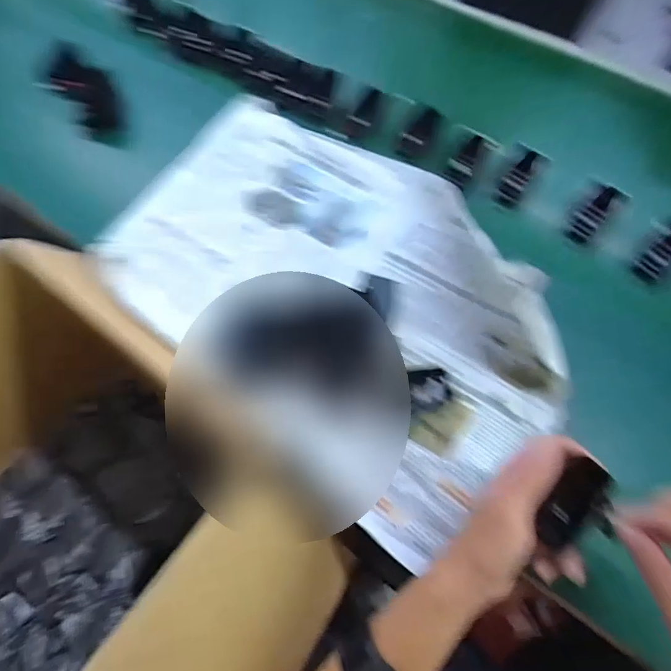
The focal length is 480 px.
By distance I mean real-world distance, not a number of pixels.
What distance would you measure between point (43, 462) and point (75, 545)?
0.440 ft

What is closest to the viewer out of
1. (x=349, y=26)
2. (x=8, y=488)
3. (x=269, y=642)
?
(x=269, y=642)

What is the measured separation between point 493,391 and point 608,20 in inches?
34.26

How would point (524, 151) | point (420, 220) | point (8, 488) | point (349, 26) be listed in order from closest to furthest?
point (420, 220), point (524, 151), point (8, 488), point (349, 26)

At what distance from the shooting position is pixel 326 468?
0.468 m

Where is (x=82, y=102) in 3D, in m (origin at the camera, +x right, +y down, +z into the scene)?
(-0.350, -0.324, 0.666)

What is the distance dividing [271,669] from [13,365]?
18.29 inches

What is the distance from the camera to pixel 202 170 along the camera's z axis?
0.616 metres

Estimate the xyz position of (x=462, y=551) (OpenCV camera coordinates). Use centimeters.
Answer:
(8.9, 15.1, 34.4)

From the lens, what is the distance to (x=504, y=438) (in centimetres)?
46.8

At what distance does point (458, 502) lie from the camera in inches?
17.49

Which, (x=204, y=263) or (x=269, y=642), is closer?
(x=269, y=642)

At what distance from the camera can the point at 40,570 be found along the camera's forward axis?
64.0 centimetres

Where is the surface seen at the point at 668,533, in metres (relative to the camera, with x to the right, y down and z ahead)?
(0.217, 0.128, 0.314)

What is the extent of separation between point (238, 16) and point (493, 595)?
1640 millimetres

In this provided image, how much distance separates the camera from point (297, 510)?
17.41 inches

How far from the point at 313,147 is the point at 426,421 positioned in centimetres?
37.2

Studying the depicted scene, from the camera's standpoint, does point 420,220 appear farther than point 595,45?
No

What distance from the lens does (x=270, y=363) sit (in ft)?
1.612

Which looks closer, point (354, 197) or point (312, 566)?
point (312, 566)

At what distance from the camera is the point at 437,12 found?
3.737 ft

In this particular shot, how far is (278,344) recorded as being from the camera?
49.0 cm

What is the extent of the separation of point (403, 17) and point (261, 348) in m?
1.126
